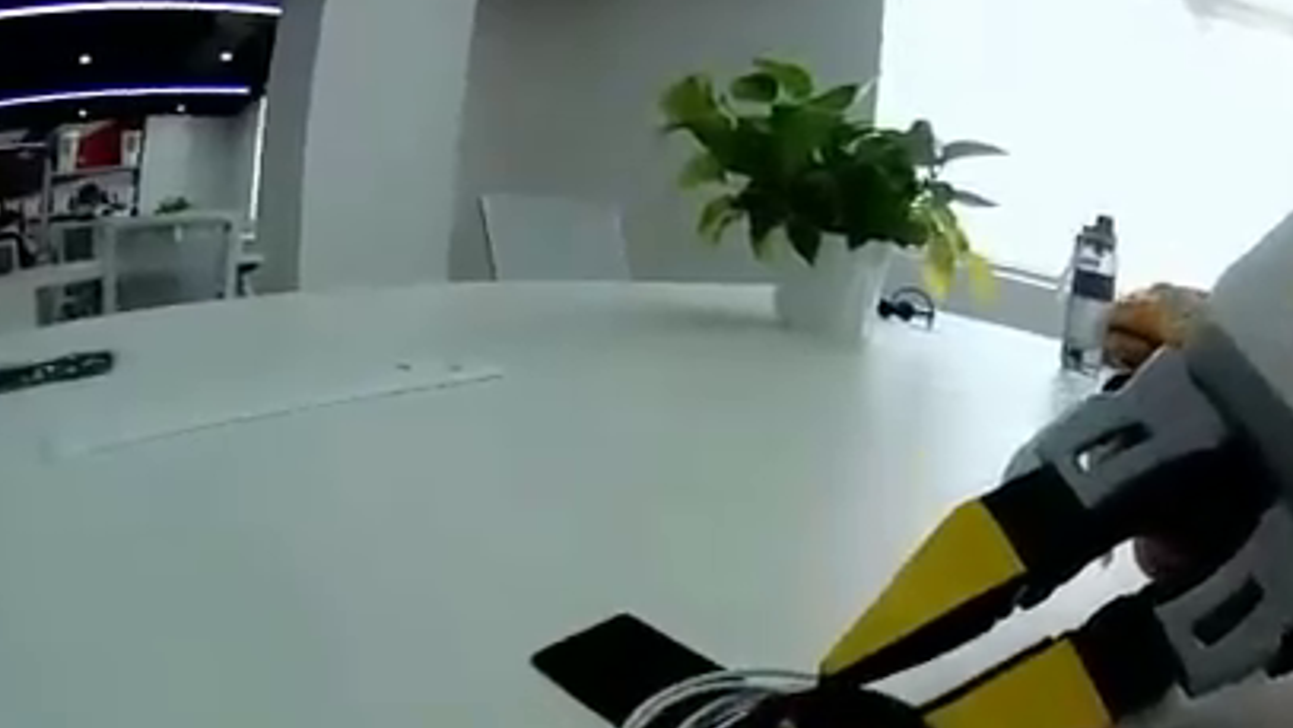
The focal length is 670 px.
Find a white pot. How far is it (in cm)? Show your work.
Location: (827, 297)
Endpoints: (775, 270), (877, 296)
Apparent size = √((877 − 775)² + (296 − 270)²) = 105 px
Actual size ≈ 13.1 cm
Distance = focal length × actual size ÷ apparent size = 670 × 13.1 ÷ 105 = 83.6 cm
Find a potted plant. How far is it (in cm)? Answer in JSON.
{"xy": [798, 166], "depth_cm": 72.4}
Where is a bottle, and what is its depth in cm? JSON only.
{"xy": [1088, 287], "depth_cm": 83.5}
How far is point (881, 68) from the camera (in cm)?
207.2
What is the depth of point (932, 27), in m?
1.95
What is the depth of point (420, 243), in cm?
264.2
